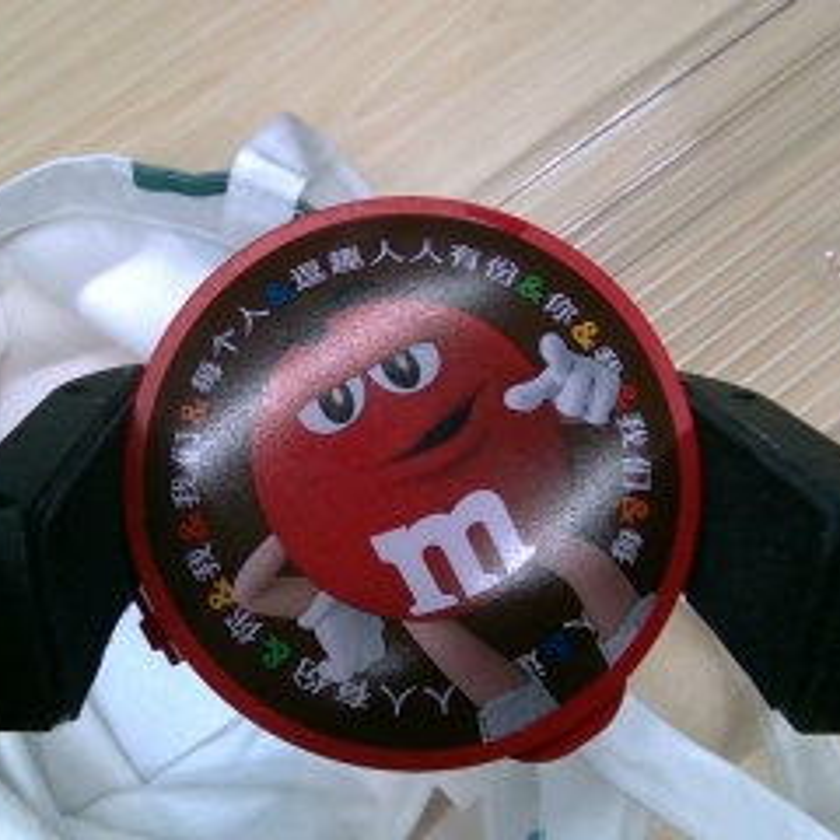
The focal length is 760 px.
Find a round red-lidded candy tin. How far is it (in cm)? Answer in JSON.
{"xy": [414, 463], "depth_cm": 8.5}
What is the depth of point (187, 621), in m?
0.085
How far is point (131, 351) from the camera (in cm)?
29.1
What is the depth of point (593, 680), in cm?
8.3
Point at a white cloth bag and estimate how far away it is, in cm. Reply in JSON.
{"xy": [36, 281], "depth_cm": 29.4}
